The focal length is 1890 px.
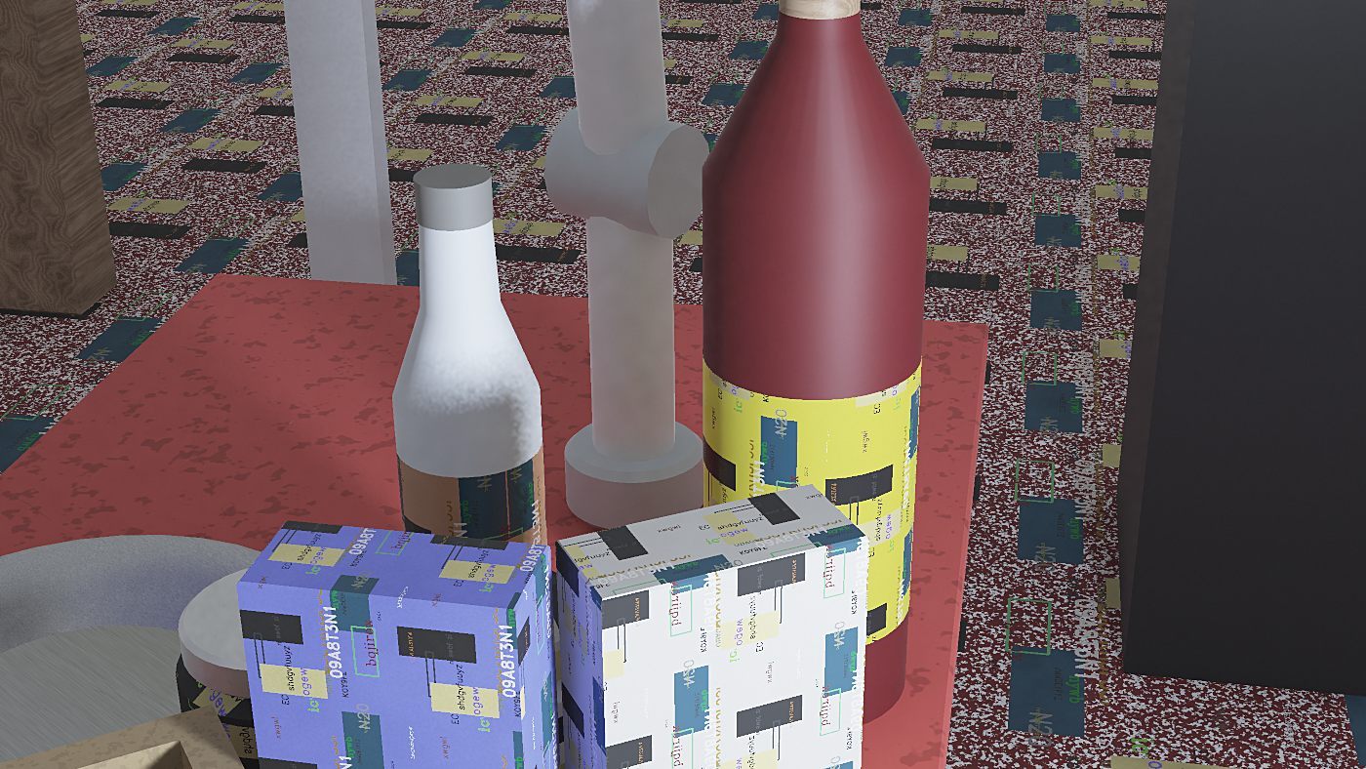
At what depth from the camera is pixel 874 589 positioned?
768 millimetres

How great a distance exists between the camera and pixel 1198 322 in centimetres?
171.5

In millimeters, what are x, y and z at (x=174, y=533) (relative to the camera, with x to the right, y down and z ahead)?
(-254, 74, 946)

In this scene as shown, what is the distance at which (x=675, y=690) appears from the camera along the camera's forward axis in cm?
56.7

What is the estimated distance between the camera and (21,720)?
79.6 centimetres

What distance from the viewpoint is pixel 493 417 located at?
746mm

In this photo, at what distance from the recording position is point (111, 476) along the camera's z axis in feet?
3.282

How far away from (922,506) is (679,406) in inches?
6.74

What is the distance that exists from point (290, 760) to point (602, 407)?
15.16 inches

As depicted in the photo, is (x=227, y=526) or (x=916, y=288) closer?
(x=916, y=288)

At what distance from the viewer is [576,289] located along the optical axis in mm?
2803

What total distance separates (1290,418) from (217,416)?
3.483 feet

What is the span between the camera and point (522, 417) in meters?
0.756

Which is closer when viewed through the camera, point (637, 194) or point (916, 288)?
point (916, 288)

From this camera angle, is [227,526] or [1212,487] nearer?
[227,526]

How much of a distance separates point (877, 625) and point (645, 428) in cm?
19.6

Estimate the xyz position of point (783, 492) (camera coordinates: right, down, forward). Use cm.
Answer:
(3.2, 3.4, 60.0)
